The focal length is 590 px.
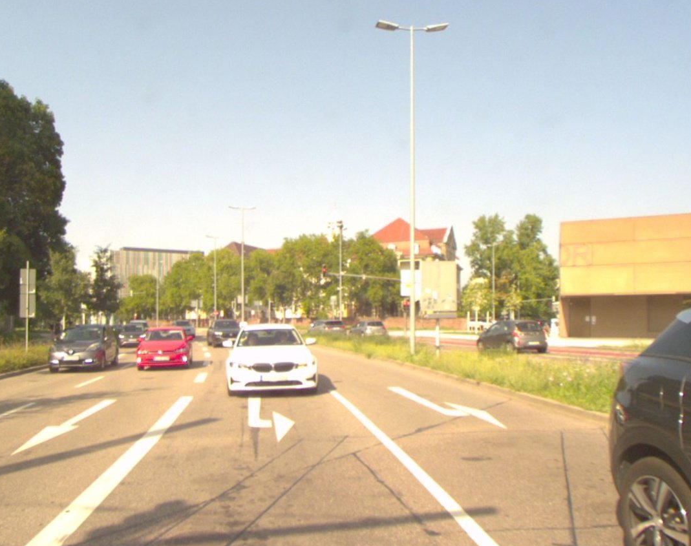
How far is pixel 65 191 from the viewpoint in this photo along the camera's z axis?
36.8 meters

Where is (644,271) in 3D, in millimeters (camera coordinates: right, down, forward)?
(17579, 103, 38983)

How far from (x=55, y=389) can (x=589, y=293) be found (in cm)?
3419

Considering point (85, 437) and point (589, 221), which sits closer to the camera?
point (85, 437)

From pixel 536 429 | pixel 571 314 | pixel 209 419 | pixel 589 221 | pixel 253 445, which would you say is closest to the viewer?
pixel 253 445

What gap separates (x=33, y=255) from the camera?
1508 inches

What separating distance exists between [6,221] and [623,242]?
124ft

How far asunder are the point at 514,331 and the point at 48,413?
20.2 metres

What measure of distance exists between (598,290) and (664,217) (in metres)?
5.44

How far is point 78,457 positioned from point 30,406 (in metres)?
5.33

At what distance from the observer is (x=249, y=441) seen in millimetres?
7913

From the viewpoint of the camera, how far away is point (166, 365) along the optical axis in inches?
726

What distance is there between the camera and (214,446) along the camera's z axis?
24.5 ft

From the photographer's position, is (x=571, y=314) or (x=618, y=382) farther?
(x=571, y=314)

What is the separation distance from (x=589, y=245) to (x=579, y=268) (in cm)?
154

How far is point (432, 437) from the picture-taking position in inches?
325

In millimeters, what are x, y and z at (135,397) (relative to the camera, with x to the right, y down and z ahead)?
(-4764, 2767, 12486)

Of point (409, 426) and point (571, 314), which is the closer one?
point (409, 426)

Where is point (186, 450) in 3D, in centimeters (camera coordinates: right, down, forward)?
(-211, 230, 730)

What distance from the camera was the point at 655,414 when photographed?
3477mm

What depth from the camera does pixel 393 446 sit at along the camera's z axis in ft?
24.9

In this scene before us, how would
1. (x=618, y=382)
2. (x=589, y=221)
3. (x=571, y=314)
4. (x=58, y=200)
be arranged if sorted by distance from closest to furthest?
(x=618, y=382) < (x=58, y=200) < (x=589, y=221) < (x=571, y=314)

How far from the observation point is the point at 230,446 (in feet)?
24.5
